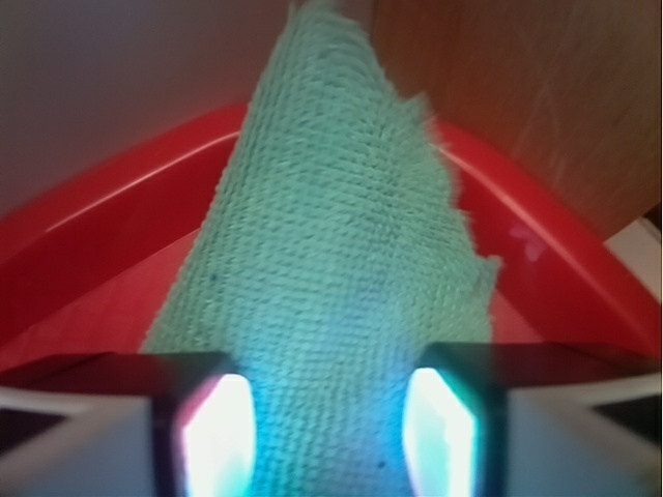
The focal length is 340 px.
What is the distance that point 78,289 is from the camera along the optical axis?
7.9 cm

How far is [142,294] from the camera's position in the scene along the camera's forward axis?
0.267ft

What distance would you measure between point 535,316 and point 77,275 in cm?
10.7

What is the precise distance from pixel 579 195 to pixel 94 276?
0.110 meters

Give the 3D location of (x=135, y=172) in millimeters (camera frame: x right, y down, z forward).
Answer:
(-40, -18, 75)

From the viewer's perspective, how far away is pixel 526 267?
0.241ft

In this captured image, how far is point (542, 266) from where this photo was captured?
0.070 meters

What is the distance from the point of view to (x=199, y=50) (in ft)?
0.235

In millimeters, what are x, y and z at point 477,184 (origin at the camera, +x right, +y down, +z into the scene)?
(36, -15, 74)

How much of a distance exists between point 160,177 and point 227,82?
0.028 metres

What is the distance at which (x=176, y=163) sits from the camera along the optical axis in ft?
0.250

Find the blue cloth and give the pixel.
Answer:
(342, 249)

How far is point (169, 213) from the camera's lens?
0.269 ft

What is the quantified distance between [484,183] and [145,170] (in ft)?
0.245

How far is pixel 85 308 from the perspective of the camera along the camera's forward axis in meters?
0.080
